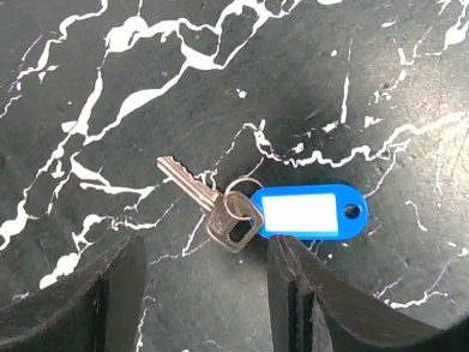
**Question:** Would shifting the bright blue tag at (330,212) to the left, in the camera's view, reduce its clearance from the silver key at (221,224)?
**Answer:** yes

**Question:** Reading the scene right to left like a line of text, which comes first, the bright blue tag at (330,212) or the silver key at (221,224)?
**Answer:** the bright blue tag

